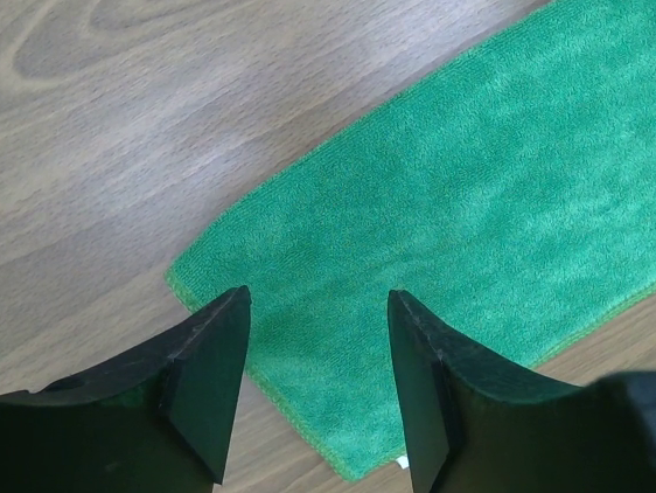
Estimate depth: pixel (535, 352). 22.0cm
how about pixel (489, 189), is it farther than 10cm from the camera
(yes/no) yes
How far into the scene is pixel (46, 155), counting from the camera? 18.1cm
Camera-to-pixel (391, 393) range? 21.5cm
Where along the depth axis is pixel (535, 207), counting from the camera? 20.3cm
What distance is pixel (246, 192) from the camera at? 19.3cm
